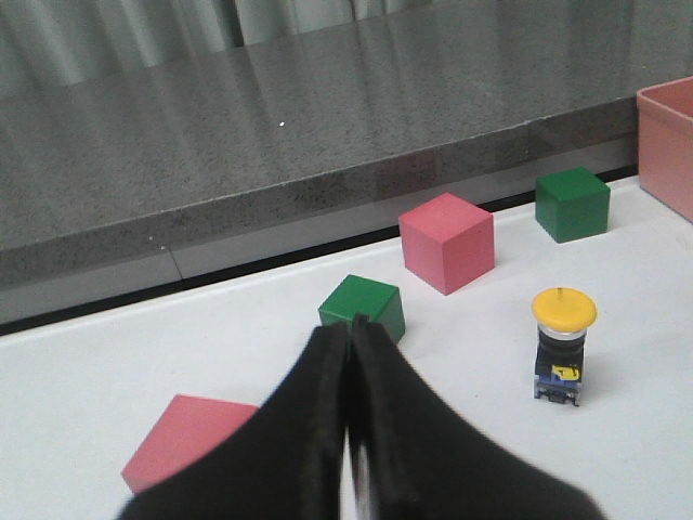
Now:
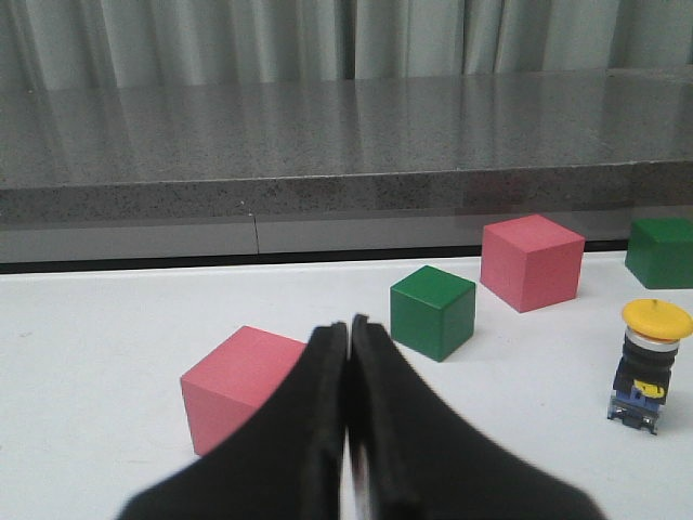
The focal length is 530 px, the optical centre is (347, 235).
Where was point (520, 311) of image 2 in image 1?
[445, 293]
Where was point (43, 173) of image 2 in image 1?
out of view
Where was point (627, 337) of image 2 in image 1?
[540, 329]
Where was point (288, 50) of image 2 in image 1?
[167, 25]
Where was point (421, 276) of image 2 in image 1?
[347, 289]
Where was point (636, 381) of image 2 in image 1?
[553, 367]
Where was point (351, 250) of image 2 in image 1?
[276, 257]
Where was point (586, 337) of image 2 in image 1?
[508, 310]
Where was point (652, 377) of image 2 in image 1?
[567, 360]
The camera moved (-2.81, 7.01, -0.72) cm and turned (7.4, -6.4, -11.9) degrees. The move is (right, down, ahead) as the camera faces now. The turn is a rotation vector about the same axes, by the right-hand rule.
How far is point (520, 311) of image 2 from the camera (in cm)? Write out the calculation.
Same point in image 1: (445, 293)
Lens distortion: small
Corrected for the turn = (445, 293) rotated by (-7.4, 6.4, 11.9) degrees = (488, 392)
Disparity in y = 392 - 311 = 81 px
Pixels from centre = 392 - 235 = 157 px
Depth = (focal length × move down - pixels from centre × move ahead) / disparity = (530 × 7.01 - 157 × (-0.72)) / 81 = (3715.3 - (-113.04)) / 81 = 3828.34 / 81 = 47.3 cm
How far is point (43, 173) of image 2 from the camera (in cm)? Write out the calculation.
Same point in image 1: out of view, so can't triangulate
Estimated depth ≈ 57.8 cm
